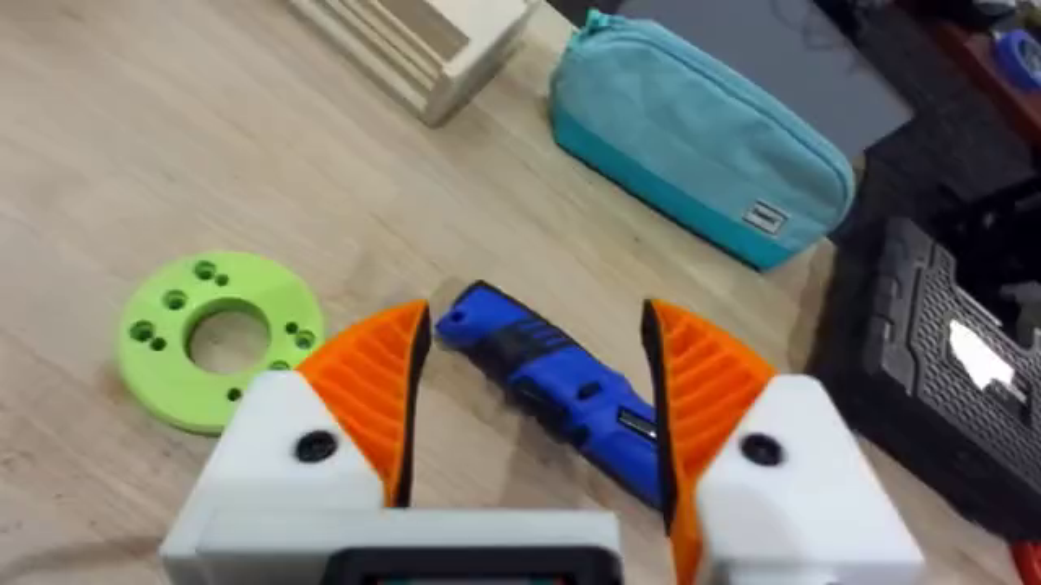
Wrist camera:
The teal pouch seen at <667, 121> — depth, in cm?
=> 39.9 cm
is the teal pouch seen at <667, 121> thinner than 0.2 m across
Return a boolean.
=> True
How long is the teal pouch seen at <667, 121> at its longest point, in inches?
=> 9.3 in
